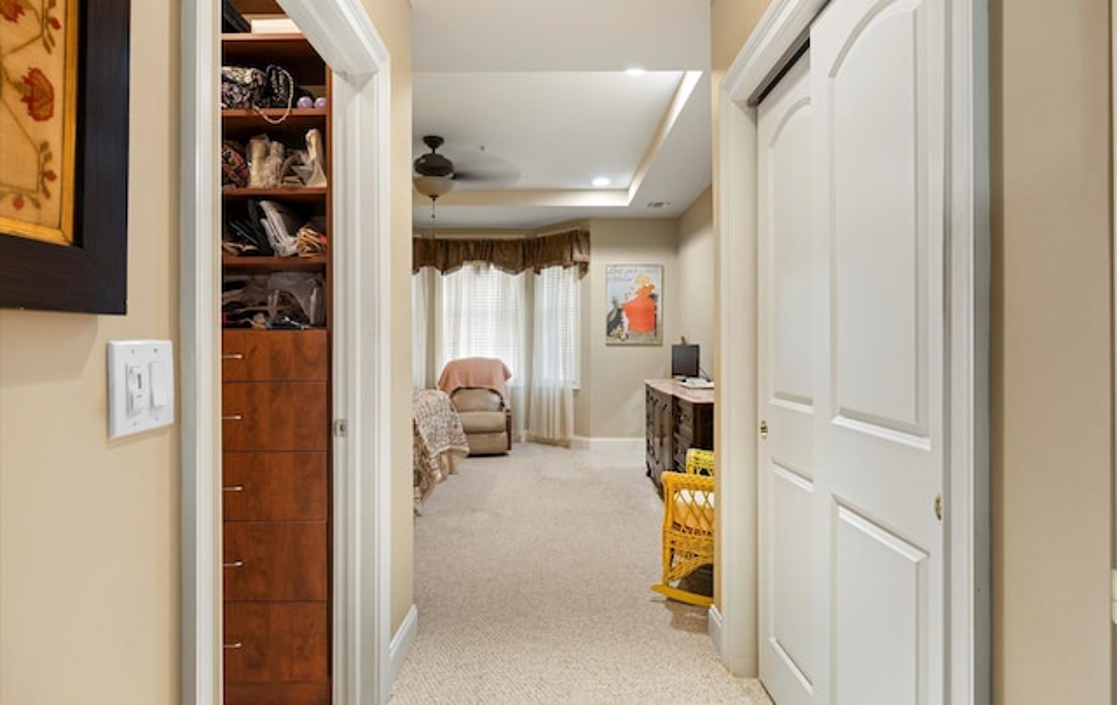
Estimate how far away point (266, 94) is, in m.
1.823
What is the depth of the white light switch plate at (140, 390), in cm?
69.5
